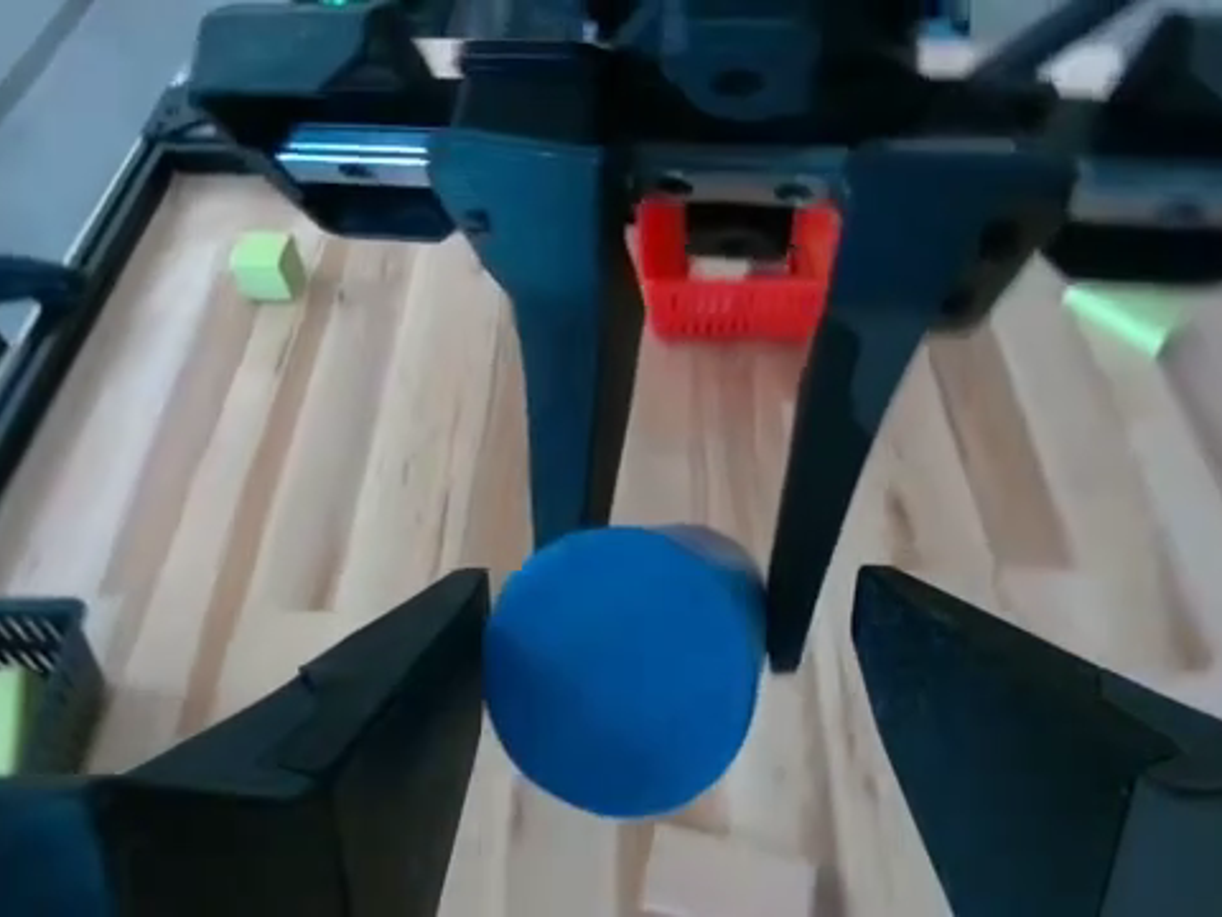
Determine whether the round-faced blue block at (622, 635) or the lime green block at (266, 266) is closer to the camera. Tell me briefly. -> The round-faced blue block.
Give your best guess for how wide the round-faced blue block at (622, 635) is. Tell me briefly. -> Looks like 31 millimeters.
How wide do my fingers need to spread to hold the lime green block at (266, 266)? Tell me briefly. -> 41 millimeters
